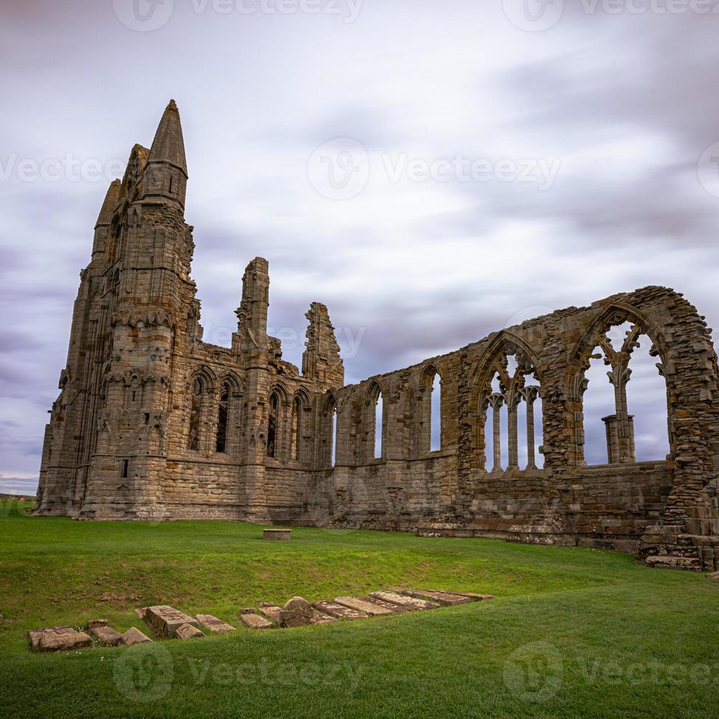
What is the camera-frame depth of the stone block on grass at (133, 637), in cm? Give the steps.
Opposite edges: (119, 644), (151, 639)
Real size across the view ≈ 36.4 cm
Apparent size = √((151 - 119)² + (644 - 639)²) = 32 px
Focal length ≈ 580 px
Depth = focal length · real size / apparent size = 580 · 36.4 / 32 = 659.8 cm
